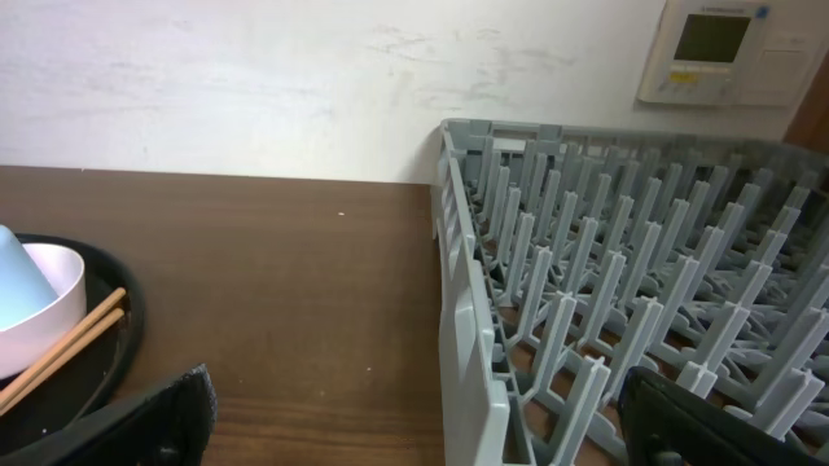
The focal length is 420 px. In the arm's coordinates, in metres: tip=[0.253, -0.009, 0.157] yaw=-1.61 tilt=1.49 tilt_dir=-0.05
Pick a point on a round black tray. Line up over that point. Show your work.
Round black tray: at (79, 387)
Where the gripper would land: below the image
Gap right in the image ≈ -0.216 m
Gap up in the image ≈ 0.128 m
Image right, in the arm's axes = (cos(yaw), sin(yaw)) = (cos(-1.61), sin(-1.61)) = (-0.039, -0.999)
Image up, in the arm's axes = (-sin(yaw), cos(yaw)) = (0.999, -0.039)
Move = gap right × image right + gap up × image up = -0.216 × (-0.039, -0.999) + 0.128 × (0.999, -0.039) = (0.136, 0.211) m
Goal = tip + move = (0.253, -0.009) + (0.136, 0.211) = (0.389, 0.202) m
Length of the move = √(0.136² + 0.211²) = 0.251 m
Lined up before moving (within 0.02 m)? 0.251 ≥ 0.02, so no
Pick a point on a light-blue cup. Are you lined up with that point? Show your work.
Light-blue cup: at (27, 291)
Where the gripper would land: below the image
Gap right in the image ≈ -0.264 m
Gap up in the image ≈ 0.167 m
Image right, in the arm's axes = (cos(yaw), sin(yaw)) = (cos(-1.61), sin(-1.61)) = (-0.039, -0.999)
Image up, in the arm's axes = (-sin(yaw), cos(yaw)) = (0.999, -0.039)
Move = gap right × image right + gap up × image up = -0.264 × (-0.039, -0.999) + 0.167 × (0.999, -0.039) = (0.177, 0.257) m
Goal = tip + move = (0.253, -0.009) + (0.177, 0.257) = (0.430, 0.248) m
Length of the move = √(0.177² + 0.257²) = 0.312 m
Lined up (within 0.02 m)? 0.312 ≥ 0.02, so no
